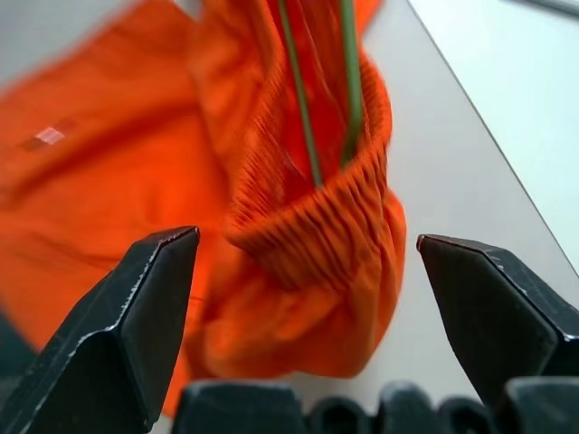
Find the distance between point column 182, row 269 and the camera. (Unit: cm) 8.7 cm, roughly.
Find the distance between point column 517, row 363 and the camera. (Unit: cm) 6.4 cm, roughly.
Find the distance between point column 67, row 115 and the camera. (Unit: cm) 23.6 cm, roughly.
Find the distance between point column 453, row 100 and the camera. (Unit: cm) 33.1 cm, roughly.
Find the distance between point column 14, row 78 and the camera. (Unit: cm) 24.0 cm, roughly.
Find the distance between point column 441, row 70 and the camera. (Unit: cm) 34.2 cm, roughly.
